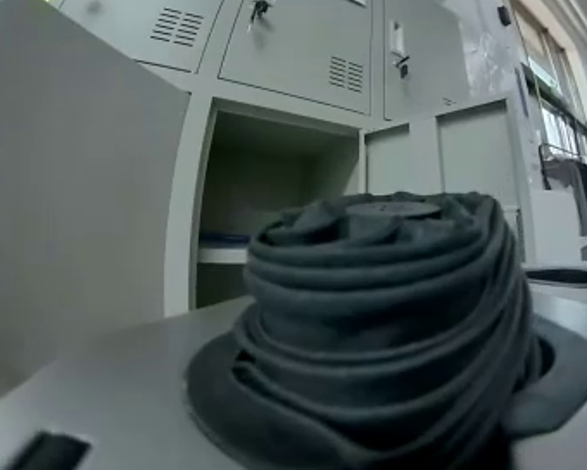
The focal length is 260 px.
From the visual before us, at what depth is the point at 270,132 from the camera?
52.0 centimetres

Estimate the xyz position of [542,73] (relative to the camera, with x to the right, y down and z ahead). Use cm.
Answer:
(322.2, -201.4, 192.7)

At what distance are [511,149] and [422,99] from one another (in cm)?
28.8

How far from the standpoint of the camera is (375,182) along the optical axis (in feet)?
1.327

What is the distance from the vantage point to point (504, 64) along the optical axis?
2.077 feet

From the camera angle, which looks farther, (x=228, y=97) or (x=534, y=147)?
(x=534, y=147)

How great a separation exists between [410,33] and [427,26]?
0.283ft

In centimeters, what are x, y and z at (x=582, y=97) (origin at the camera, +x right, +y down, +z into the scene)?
(509.9, -219.0, 232.4)

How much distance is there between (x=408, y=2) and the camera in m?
0.429

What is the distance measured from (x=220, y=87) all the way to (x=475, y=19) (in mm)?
1982

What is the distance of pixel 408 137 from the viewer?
1.130 feet

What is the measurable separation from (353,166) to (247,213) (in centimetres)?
36.2

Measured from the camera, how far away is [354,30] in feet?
1.299

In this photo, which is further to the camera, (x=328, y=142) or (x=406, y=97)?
(x=328, y=142)

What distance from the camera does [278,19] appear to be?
0.360m

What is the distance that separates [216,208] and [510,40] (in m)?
2.469

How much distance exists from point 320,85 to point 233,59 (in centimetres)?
14.3

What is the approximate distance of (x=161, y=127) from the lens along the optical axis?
12.33 inches

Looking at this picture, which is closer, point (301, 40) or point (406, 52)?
point (301, 40)

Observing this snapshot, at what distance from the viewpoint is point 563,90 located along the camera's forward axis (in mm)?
2231

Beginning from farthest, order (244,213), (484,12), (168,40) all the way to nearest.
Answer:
(484,12)
(244,213)
(168,40)

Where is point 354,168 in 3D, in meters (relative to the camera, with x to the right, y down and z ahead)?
(0.111, -0.122, 0.473)

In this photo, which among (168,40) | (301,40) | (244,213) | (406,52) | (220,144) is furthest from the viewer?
(244,213)
